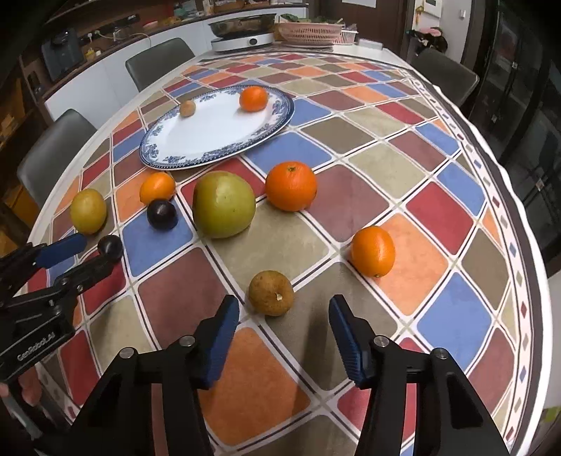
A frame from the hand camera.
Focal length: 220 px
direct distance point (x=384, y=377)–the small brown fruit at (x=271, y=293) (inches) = 3.1
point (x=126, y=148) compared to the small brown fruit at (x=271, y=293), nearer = small brown fruit at (x=271, y=293)
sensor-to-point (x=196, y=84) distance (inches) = 14.8
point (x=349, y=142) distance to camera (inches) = 8.7
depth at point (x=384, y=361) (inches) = 2.5
